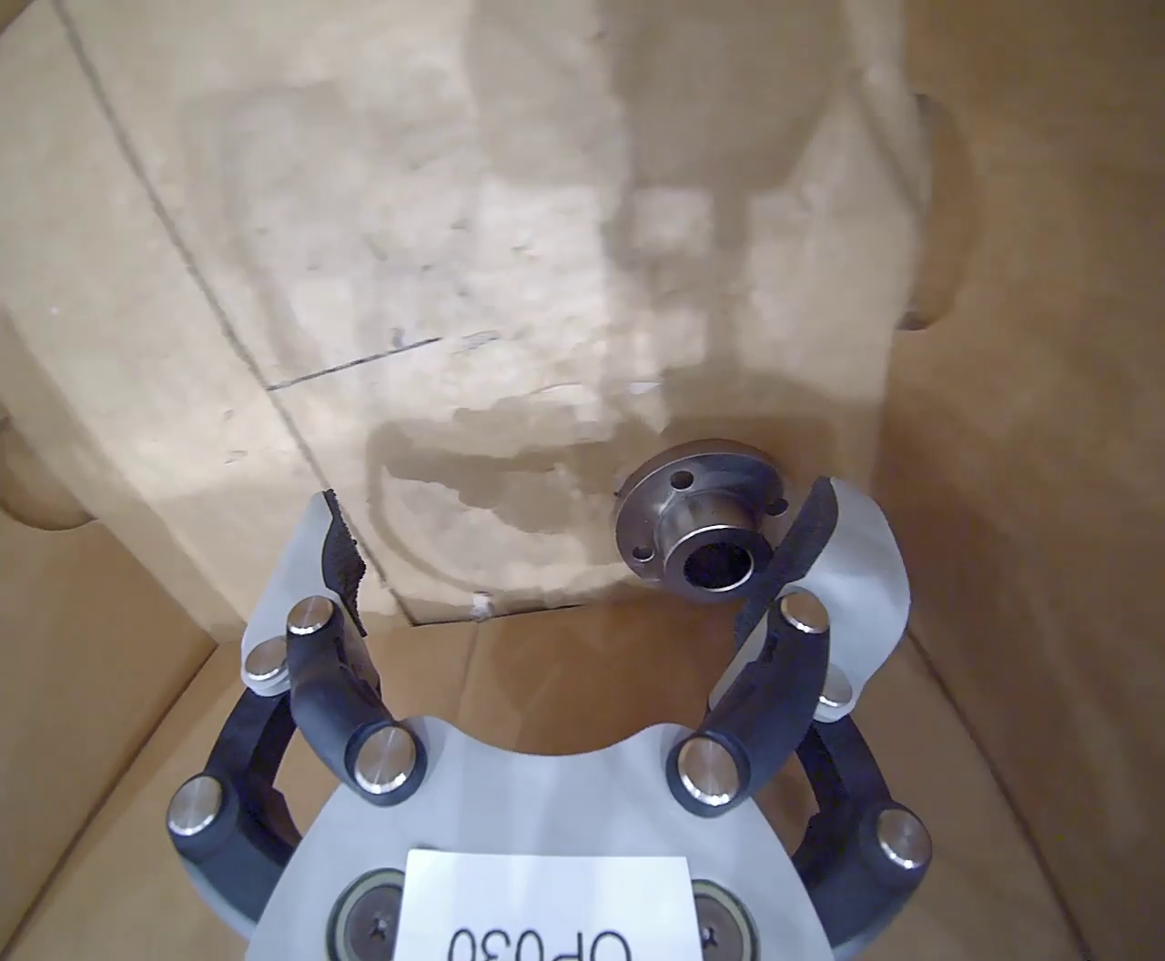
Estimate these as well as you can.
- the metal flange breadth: 4.2 centimeters
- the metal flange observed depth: 11.8 centimeters
